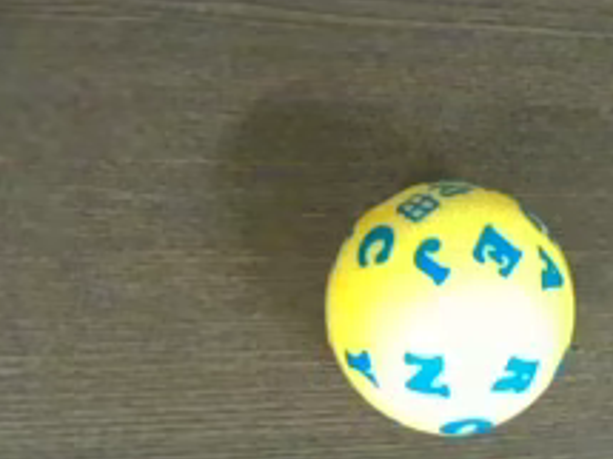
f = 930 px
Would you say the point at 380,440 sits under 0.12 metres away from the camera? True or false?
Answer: false
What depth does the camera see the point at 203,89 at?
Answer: Maybe 0.298 metres.
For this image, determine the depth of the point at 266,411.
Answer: That's 0.277 metres.
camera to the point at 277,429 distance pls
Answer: It's about 0.276 metres away.
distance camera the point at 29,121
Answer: 0.297 metres.
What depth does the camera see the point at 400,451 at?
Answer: 0.273 metres or so.
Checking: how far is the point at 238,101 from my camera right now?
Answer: About 0.297 metres from the camera.
